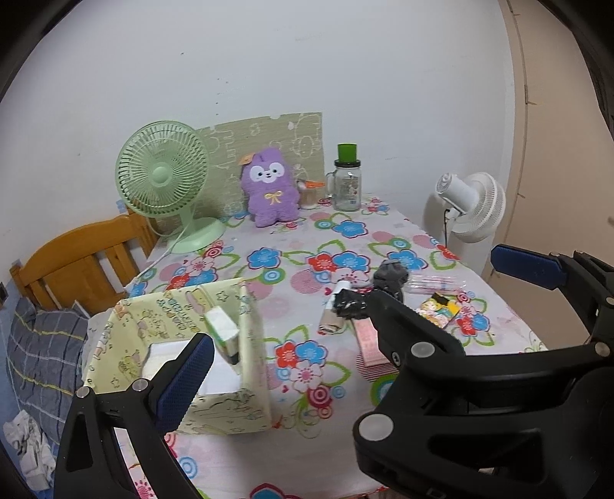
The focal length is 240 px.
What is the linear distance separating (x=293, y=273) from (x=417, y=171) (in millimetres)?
684

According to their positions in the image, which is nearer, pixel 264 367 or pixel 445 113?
pixel 264 367

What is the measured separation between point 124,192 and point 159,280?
21.7 cm

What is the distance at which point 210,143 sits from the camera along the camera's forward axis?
56.9cm

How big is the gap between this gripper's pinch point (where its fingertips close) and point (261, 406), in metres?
0.11

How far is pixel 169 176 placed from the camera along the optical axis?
0.39 meters

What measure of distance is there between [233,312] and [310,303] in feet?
0.42

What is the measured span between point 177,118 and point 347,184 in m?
0.53

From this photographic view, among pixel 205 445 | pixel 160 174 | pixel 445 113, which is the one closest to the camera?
pixel 205 445

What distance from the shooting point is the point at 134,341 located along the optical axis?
255 millimetres

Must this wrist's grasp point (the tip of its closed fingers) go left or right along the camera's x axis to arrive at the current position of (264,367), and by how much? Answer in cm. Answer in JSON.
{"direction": "left", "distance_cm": 5.1}

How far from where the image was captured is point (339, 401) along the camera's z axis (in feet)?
0.78

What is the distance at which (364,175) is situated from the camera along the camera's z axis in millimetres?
755

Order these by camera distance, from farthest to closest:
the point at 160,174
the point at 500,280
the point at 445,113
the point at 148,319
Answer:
the point at 500,280
the point at 445,113
the point at 160,174
the point at 148,319

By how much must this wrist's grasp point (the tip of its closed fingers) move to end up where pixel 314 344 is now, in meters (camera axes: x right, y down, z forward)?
(0.007, 0.068, 0.176)

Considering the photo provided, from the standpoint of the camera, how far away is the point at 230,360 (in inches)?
9.65

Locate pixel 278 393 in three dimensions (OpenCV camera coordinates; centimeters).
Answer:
(-3.6, 14.8, 25.0)

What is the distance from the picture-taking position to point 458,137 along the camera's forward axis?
2.410ft

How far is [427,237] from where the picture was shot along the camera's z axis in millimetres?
516

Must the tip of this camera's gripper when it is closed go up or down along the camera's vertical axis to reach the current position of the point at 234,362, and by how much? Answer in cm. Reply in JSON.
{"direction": "down", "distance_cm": 7.5}

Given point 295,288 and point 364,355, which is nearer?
point 364,355

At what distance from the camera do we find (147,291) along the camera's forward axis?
16.65 inches

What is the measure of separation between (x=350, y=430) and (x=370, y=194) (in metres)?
0.72

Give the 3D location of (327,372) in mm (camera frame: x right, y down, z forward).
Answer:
(23, 128, 271)

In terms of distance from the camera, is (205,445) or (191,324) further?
(191,324)

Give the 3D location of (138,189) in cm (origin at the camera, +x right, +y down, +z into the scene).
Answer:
(-36.1, -16.6, 38.3)

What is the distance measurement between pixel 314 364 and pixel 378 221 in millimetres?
432
